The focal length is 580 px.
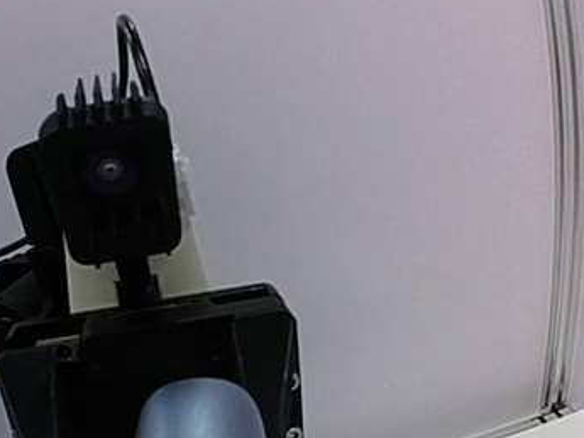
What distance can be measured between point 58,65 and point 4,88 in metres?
0.064

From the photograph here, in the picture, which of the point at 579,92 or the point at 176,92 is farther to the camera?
the point at 579,92

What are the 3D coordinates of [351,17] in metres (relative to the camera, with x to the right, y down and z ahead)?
(0.069, -0.220, 0.610)

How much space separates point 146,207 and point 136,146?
0.020 meters

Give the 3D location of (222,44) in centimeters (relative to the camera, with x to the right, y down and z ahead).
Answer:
(-6.9, -18.3, 58.7)

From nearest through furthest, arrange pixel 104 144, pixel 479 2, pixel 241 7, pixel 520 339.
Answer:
pixel 104 144
pixel 241 7
pixel 479 2
pixel 520 339

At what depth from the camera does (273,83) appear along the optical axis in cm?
61.0

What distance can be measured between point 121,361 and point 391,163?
0.528m

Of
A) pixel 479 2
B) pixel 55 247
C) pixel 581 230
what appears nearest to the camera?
pixel 55 247

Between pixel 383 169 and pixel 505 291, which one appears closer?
pixel 383 169

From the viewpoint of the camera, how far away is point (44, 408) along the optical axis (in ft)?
0.480

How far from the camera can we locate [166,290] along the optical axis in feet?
0.679

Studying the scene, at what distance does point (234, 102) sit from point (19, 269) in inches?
13.79

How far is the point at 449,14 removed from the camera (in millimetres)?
635

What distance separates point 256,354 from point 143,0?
0.489 m

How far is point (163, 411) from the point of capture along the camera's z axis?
10.4 centimetres

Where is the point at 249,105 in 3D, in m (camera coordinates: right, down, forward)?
(-0.043, -0.121, 0.610)

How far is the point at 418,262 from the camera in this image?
0.707 m

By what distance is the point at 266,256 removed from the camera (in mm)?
659

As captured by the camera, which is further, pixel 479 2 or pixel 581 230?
pixel 581 230

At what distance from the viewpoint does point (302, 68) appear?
613mm

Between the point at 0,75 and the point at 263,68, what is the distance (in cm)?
27.8

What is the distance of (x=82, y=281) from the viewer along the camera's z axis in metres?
0.196
